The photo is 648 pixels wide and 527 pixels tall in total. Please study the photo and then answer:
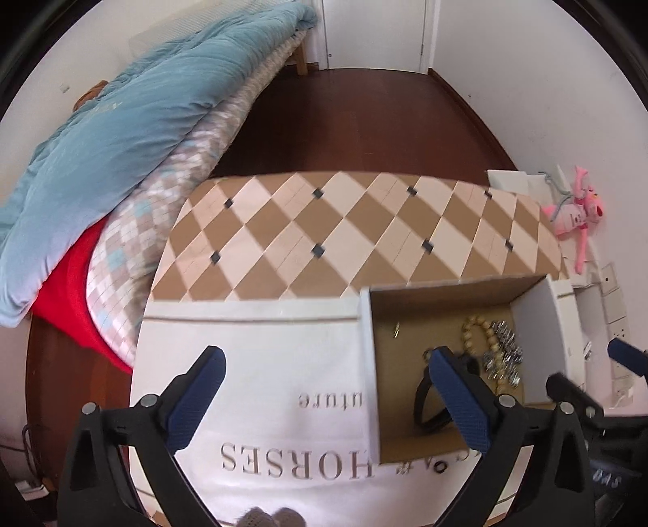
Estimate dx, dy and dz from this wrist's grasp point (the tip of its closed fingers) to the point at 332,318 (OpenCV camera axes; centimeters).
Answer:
(0.7, 0.7, 10.6)

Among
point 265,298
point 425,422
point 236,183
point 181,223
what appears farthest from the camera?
point 236,183

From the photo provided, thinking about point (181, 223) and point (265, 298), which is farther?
point (181, 223)

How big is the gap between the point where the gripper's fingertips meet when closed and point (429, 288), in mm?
89

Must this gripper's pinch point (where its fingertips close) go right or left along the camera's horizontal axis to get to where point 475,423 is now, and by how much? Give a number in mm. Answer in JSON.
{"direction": "right", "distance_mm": 51}

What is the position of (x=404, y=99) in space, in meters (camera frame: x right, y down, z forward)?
(0.518, -1.155, 1.276)

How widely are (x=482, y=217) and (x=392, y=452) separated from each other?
0.965ft

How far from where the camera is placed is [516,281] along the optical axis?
171 millimetres

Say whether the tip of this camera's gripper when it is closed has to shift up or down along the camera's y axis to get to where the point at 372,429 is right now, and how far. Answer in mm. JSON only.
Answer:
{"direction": "down", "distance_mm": 59}

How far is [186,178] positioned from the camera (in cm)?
37.0

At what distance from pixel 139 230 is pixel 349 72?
2083 mm

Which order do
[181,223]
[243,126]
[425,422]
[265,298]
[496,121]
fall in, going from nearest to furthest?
[425,422] → [265,298] → [181,223] → [496,121] → [243,126]

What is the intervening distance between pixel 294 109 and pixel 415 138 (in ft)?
2.415

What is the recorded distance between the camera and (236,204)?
31.0 cm

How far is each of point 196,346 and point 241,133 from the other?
1.325m

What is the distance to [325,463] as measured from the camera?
176mm

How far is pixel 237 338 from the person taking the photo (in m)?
0.232

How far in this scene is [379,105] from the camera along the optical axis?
1.231 m

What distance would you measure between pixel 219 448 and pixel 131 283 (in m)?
0.248

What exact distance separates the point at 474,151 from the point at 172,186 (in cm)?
135.0

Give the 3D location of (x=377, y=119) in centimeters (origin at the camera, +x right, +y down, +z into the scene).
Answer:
(28.2, -85.0, 114.9)

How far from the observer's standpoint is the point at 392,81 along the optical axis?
4.709 feet

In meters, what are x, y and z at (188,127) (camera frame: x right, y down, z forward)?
(-0.267, -0.286, 0.365)

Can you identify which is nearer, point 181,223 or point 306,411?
point 306,411

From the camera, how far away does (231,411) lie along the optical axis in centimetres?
20.0

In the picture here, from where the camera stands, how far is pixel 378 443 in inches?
4.85

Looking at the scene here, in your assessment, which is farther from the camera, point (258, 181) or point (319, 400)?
point (258, 181)
